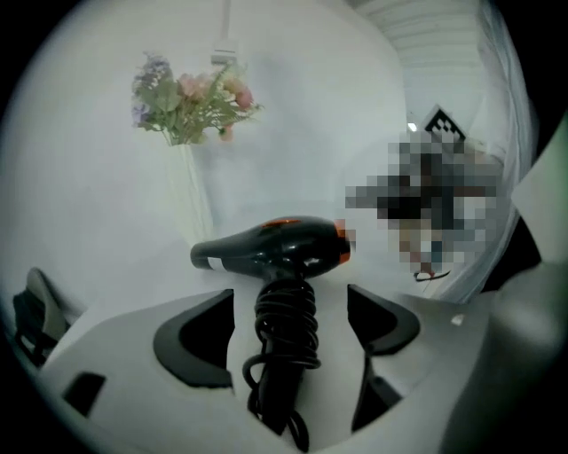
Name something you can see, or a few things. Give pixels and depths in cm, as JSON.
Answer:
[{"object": "hair dryer", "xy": [271, 249], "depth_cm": 13.7}]

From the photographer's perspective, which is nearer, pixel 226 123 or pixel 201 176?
pixel 226 123

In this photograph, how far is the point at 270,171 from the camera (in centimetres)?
49.4

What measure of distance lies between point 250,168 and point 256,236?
389mm

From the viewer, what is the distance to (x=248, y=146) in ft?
1.374

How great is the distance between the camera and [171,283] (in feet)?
0.599

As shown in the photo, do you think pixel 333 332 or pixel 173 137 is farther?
pixel 173 137

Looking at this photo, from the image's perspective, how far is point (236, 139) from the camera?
0.390 meters

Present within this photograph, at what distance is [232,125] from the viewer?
255 millimetres

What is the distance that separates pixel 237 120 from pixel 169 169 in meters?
0.172

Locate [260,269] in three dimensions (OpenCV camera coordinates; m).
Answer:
(-0.027, 0.047, 0.139)

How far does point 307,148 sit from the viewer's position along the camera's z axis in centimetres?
53.6

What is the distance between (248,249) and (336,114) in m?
0.772

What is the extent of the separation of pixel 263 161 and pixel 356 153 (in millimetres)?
530

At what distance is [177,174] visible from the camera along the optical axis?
178 mm

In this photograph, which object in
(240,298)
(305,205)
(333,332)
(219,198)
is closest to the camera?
(333,332)

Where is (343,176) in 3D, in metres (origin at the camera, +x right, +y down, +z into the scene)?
(0.323, -0.278, 0.684)

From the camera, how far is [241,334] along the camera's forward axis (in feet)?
0.390
